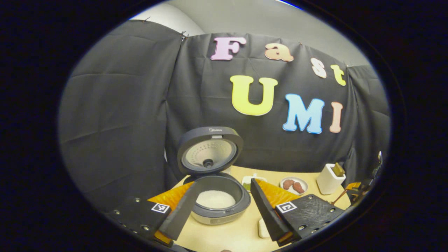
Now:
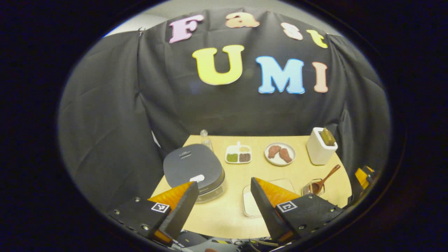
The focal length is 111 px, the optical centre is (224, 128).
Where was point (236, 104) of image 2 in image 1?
[259, 137]
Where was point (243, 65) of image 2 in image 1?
[274, 100]
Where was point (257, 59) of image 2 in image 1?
[287, 96]
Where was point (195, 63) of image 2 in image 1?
[231, 87]
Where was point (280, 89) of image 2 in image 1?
[301, 128]
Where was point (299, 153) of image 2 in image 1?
[310, 186]
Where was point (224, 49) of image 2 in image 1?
[260, 80]
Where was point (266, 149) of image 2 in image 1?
[281, 182]
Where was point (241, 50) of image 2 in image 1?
[275, 84]
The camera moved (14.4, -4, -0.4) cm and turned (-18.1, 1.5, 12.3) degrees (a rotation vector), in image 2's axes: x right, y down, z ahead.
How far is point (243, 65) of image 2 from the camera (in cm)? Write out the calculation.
Match in image 1: (274, 100)
Lens distortion: too large to triangulate
Estimated depth ≈ 63.5 cm
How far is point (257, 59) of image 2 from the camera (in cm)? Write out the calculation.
Match in image 1: (287, 96)
Lens distortion: too large to triangulate
Estimated depth ≈ 59.5 cm
